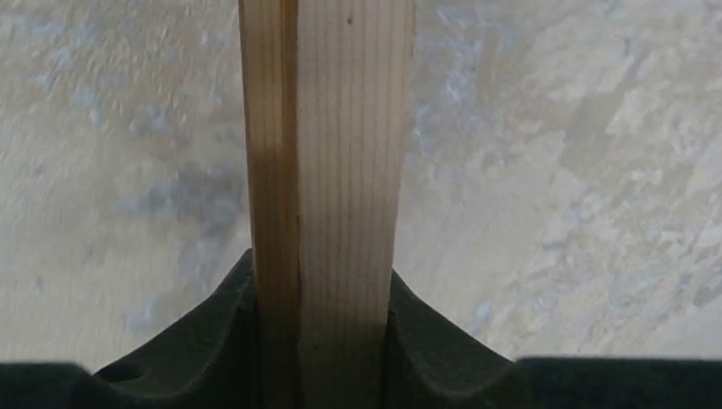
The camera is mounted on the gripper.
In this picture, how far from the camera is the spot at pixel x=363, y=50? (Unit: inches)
2.8
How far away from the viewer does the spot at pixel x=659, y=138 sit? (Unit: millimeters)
218
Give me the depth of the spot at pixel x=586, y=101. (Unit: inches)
7.6
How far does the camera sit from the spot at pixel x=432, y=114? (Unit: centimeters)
16.7
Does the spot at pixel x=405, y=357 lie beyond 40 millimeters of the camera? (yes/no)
Yes
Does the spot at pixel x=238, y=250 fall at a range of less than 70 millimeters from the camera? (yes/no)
No
